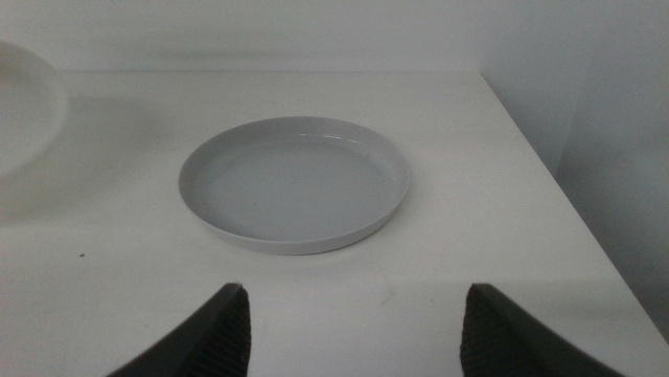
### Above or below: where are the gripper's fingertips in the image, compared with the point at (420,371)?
The gripper's fingertips appear above the point at (420,371) in the image.

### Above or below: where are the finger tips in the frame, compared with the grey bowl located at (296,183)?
The finger tips appear below the grey bowl located at (296,183) in the frame.

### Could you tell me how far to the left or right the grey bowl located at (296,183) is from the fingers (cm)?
Close to 4.1 centimetres to the left.

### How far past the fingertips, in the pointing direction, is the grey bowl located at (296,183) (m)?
The grey bowl located at (296,183) is 0.284 metres ahead.

